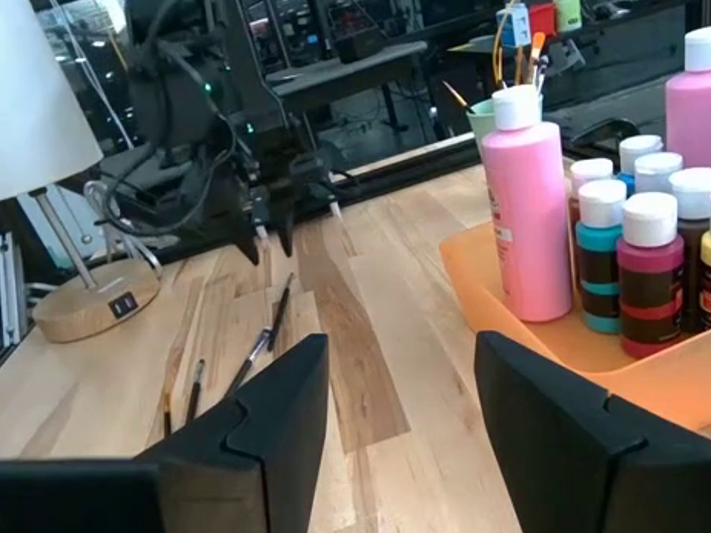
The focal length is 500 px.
Range to the spot at pixel x=542, y=143 (inches)? Roughly is fine.
12 inches
How much further away from here is the spot at pixel x=470, y=34 than the spot at pixel x=533, y=115 (inches)? Roughly is fine.
127 inches
Estimate depth: the tray at x=661, y=370. Give it in inches. Roughly is fine.
9 inches
For my depth test, please say which of the spot at pixel x=389, y=447 and the spot at pixel x=234, y=430 is the farther object.
the spot at pixel x=389, y=447
Give me the depth of the spot at pixel x=562, y=235. Give it in inches. Roughly is fine.
13 inches
